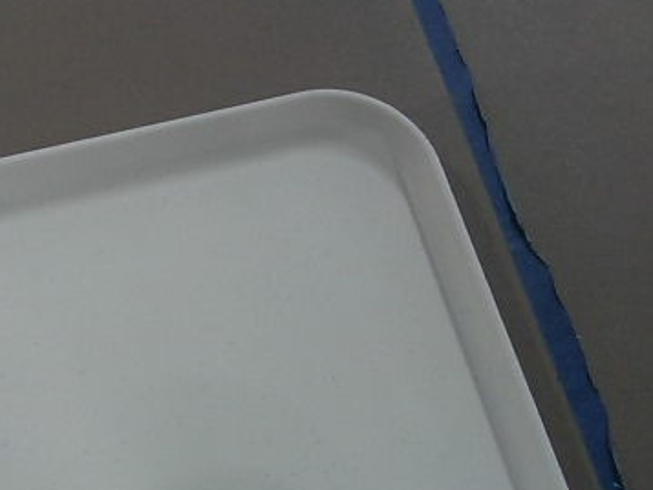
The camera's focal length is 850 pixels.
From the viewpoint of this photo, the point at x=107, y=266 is 9.9 inches away.
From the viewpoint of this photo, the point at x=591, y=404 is 9.8 inches away.
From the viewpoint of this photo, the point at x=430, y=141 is 11.0 inches away.
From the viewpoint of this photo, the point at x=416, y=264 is 10.2 inches away.
